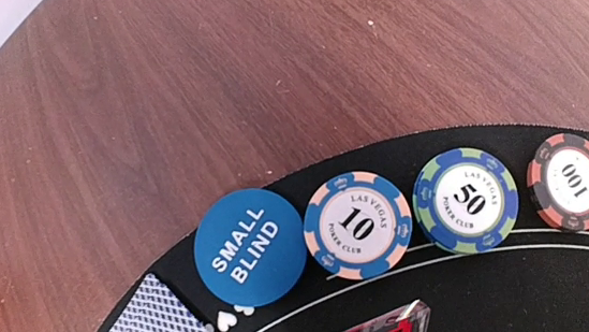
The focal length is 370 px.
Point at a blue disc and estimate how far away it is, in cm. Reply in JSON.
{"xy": [250, 249], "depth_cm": 14.4}
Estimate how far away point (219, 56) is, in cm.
18.1
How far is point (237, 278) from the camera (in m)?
0.143
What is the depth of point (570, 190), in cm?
11.4
